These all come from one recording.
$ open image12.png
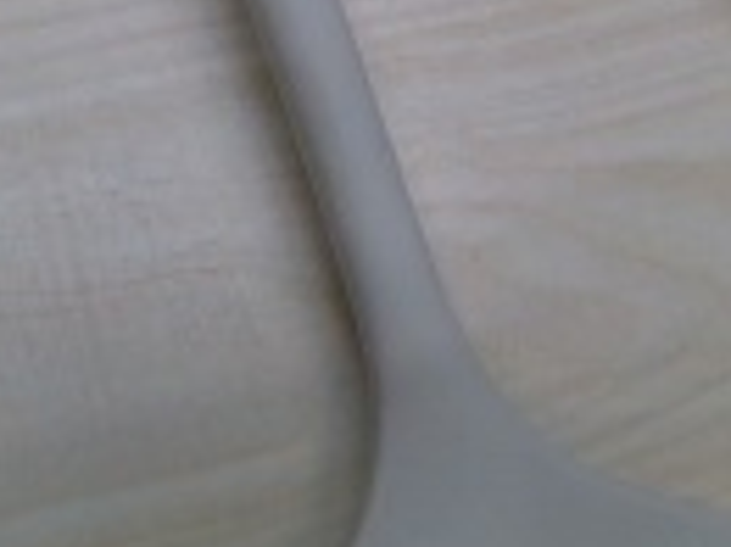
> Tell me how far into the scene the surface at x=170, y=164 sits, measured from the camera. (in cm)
18.9
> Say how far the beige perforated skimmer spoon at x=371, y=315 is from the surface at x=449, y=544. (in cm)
3.3
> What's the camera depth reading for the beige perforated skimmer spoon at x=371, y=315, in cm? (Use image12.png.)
17.6
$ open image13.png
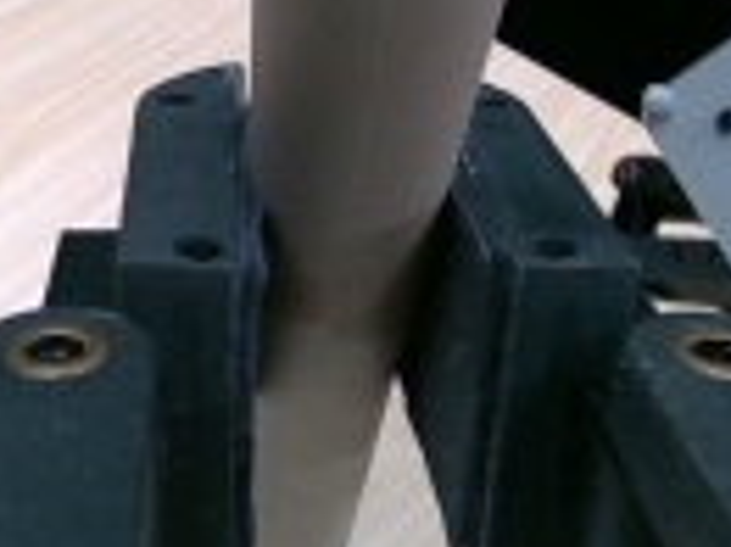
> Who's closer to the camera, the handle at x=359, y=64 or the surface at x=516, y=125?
handle at x=359, y=64
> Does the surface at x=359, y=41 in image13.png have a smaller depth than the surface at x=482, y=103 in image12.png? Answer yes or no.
Yes
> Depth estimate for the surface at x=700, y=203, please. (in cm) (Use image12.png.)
20.2
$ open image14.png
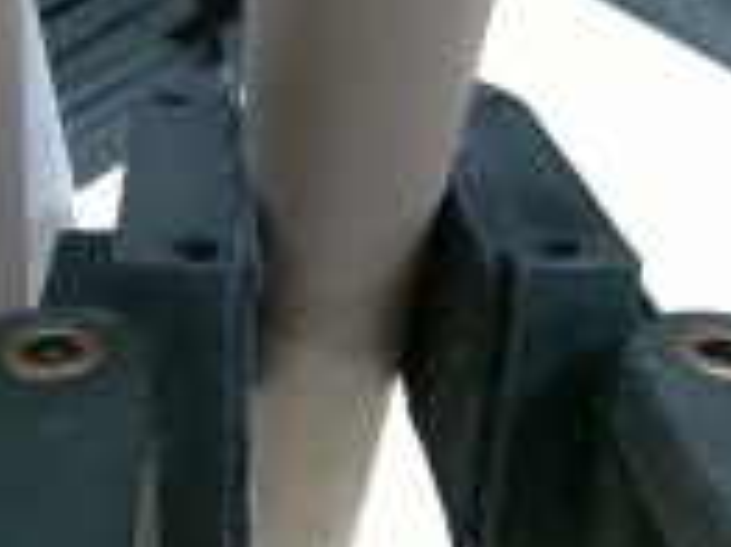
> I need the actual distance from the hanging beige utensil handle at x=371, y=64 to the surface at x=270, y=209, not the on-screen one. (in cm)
1.8
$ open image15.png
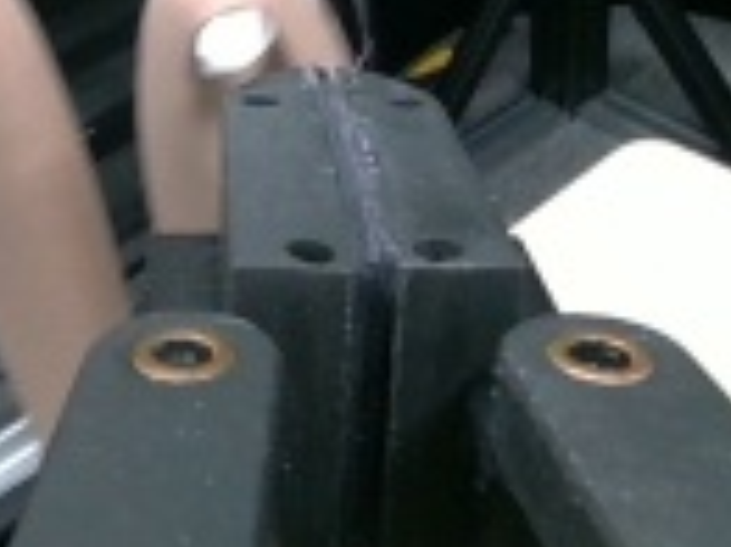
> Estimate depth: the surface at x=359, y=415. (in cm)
9.2
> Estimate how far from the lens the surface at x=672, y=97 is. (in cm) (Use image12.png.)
20.8
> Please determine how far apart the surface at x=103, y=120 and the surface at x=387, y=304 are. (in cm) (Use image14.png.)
138.2
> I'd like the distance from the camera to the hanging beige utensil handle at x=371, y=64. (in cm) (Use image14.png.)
8.0
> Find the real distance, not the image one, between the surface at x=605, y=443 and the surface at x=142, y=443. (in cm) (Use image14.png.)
3.2
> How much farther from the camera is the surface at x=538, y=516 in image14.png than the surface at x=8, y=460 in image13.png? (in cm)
2.6
